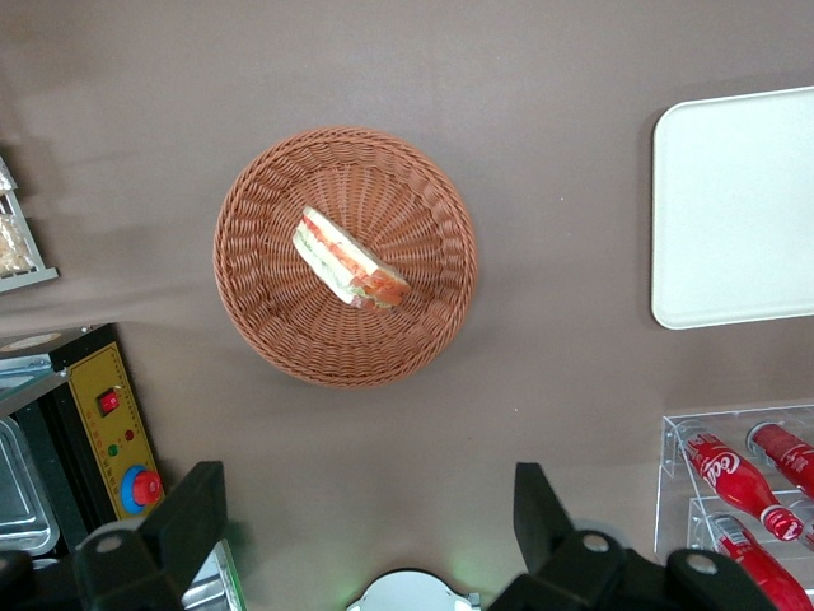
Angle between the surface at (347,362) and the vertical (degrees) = 33
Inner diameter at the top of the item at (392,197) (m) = 0.273
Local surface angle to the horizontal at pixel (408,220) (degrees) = 1
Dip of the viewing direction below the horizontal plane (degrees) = 75
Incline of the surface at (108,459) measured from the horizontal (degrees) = 90
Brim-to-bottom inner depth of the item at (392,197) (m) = 0.045
